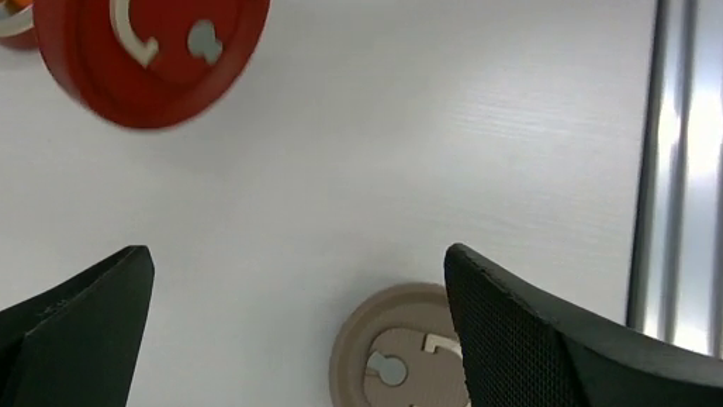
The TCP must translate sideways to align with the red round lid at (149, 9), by 6cm to the left.
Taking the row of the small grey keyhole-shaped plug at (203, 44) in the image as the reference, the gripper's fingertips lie below it.
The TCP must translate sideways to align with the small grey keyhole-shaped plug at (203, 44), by 4cm to the left.
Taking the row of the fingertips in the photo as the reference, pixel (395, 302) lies below it.
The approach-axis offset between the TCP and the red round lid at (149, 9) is 12cm.
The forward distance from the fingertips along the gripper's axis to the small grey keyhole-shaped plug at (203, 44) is 13cm.
